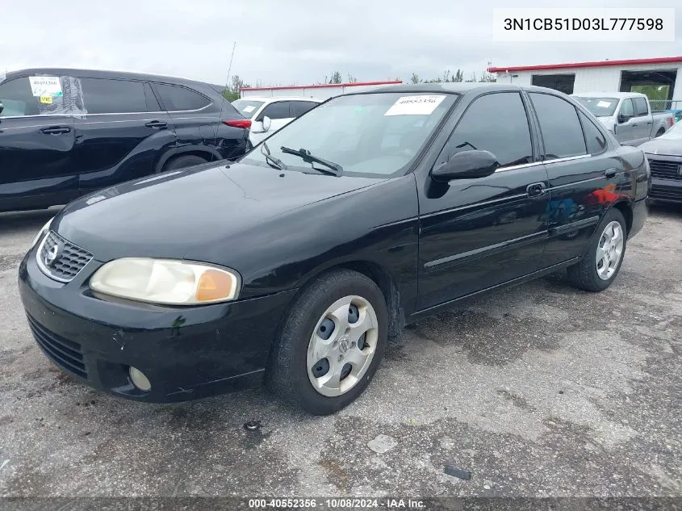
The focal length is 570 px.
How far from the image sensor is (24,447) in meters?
2.42

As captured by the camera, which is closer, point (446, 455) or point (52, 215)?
point (446, 455)

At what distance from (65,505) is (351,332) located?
133cm

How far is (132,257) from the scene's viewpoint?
2.30 m

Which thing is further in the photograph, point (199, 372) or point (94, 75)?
point (94, 75)

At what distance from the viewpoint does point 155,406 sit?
2764 mm

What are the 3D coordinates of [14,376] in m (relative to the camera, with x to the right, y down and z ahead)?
(-1.70, 0.63, 2.98)

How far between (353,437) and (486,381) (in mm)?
908

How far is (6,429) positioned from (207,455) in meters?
0.94

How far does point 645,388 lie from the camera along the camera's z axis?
9.98 feet

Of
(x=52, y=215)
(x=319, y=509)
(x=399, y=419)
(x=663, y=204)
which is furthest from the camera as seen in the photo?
(x=663, y=204)

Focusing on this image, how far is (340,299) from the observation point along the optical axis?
8.45 feet

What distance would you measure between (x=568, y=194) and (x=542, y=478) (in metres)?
2.16

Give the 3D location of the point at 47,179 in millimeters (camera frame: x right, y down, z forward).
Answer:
(-2929, -756, 5703)

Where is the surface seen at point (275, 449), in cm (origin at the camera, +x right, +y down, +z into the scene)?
(-28, 83, 246)

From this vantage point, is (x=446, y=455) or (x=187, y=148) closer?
(x=446, y=455)

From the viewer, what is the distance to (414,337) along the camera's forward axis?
11.9 ft

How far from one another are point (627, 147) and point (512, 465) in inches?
133

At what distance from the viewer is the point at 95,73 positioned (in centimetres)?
606

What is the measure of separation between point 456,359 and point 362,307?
35.8 inches

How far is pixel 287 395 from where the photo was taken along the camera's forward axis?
8.23 ft

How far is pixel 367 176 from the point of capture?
9.71ft

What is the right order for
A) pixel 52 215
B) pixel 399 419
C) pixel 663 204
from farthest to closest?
pixel 663 204
pixel 52 215
pixel 399 419
